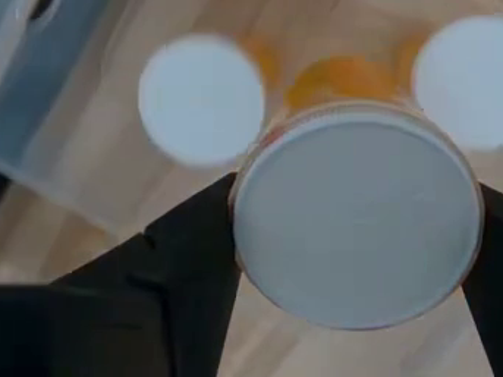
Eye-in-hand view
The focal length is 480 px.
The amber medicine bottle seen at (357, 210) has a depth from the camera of 7.6 centimeters.
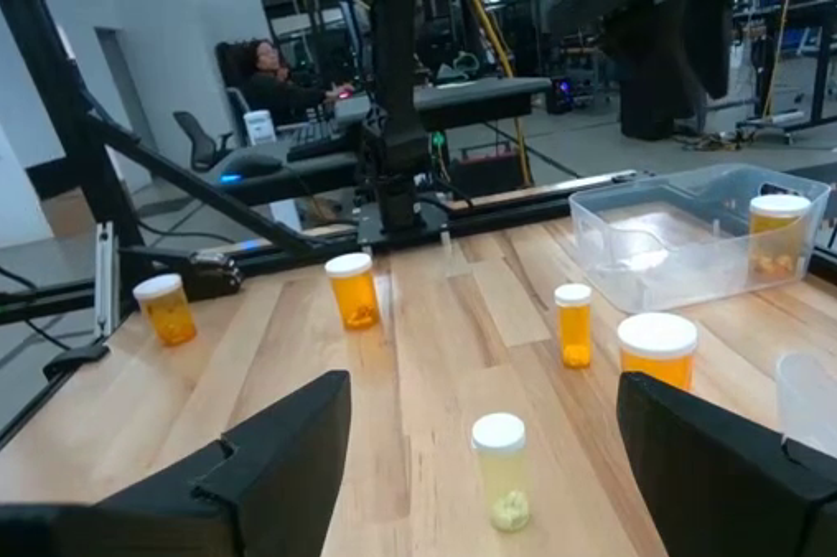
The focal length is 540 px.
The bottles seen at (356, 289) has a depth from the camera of 53.1 centimeters.
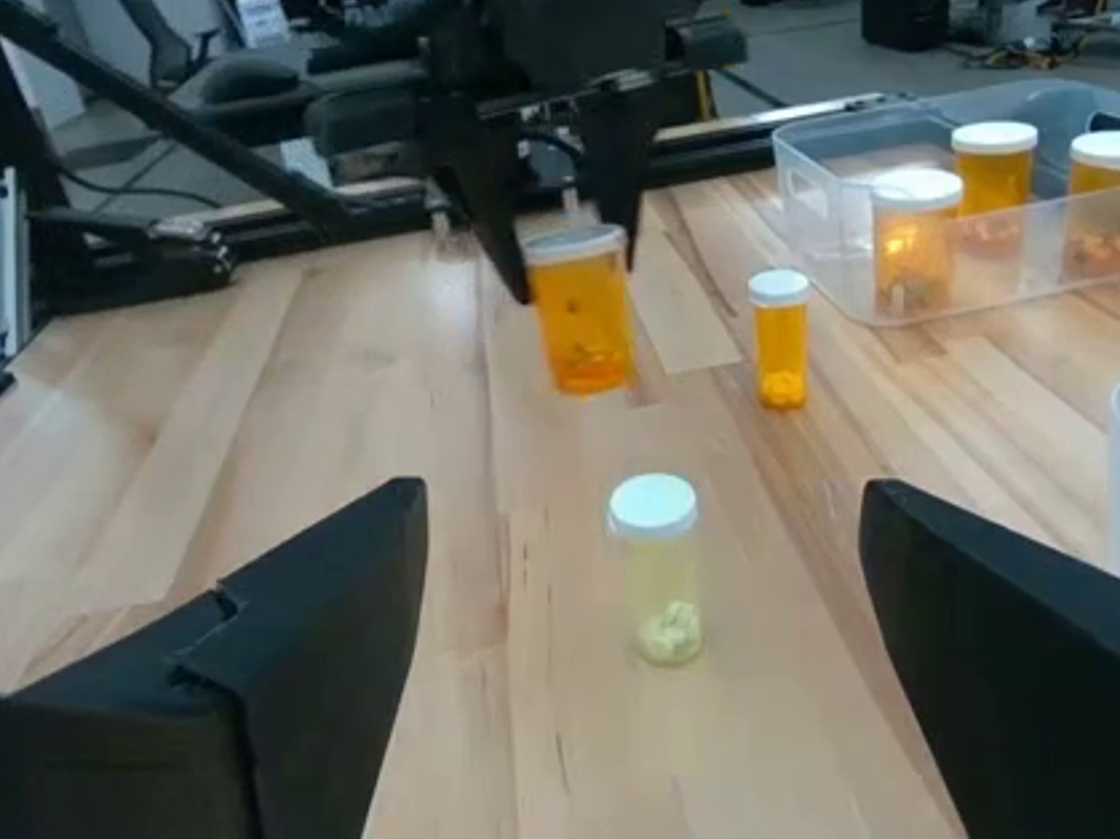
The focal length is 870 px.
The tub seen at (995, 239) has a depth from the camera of 45.0 centimeters.
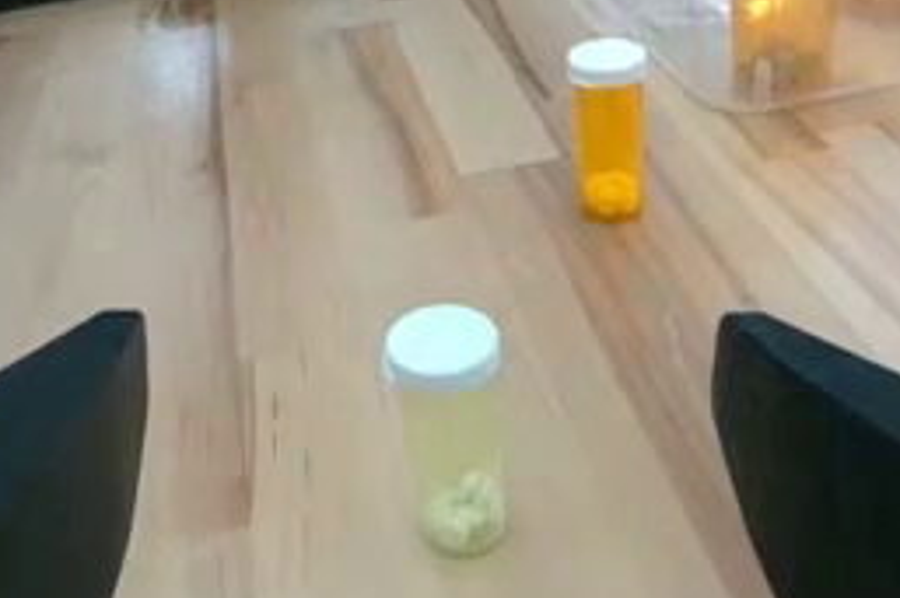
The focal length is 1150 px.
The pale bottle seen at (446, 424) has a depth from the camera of 27.5 centimeters.
